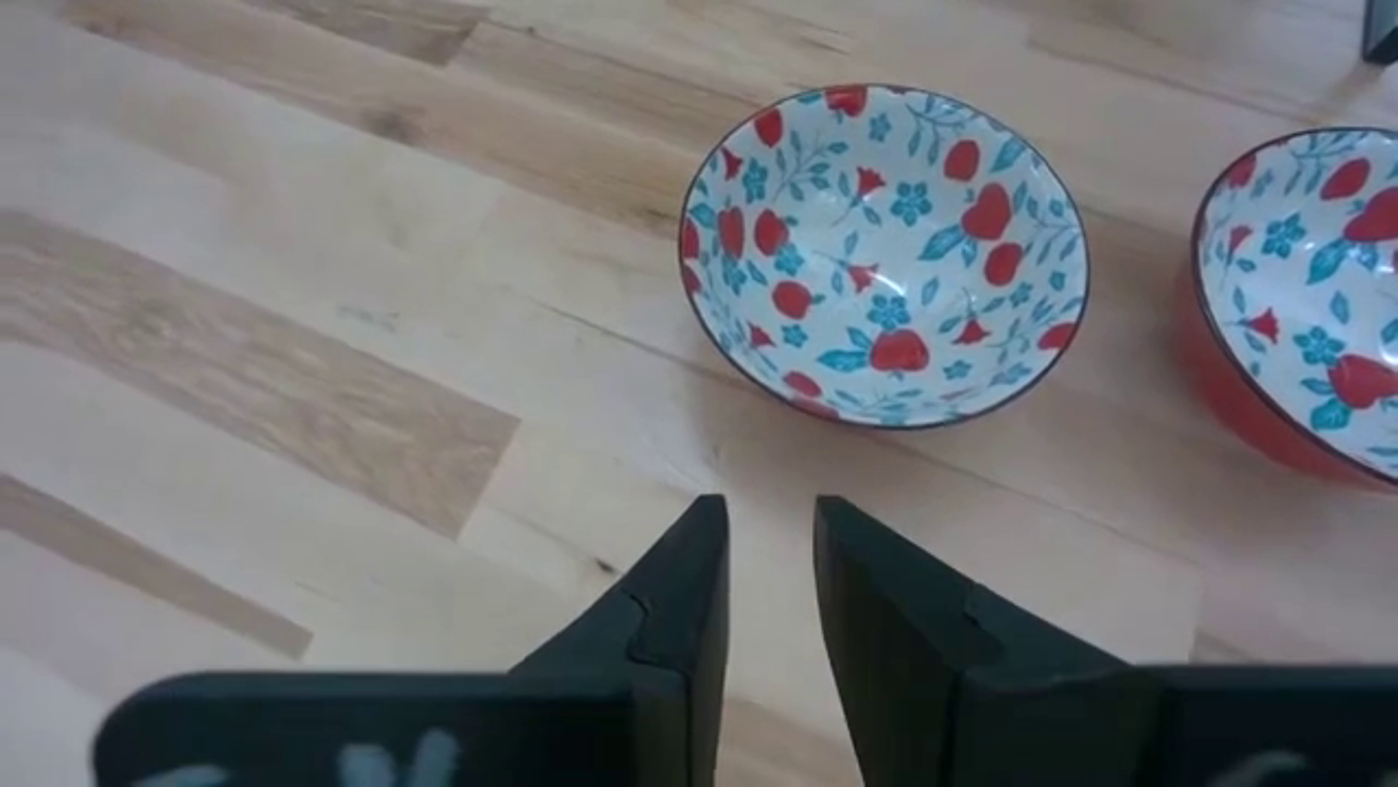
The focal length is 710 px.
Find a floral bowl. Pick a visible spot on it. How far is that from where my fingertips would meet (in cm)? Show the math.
Where the fingertips would meet: pixel (770, 518), depth: about 10.9 cm
Floral bowl: pixel (885, 250), depth: about 25.6 cm
Forward = object depth - fingertip depth = 25.6 - 10.9 = 14.7 cm
Right of the fingertips: about 5.6 cm
Down from the fingertips: about -7.2 cm
Distance = sqrt(forward^2 + right^2 + down^2) = sqrt(14.7^2 + 5.6^2 + (-7.2)^2) = 17.3 cm
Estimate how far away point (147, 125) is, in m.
0.30
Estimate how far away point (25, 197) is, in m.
0.29
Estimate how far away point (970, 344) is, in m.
0.23
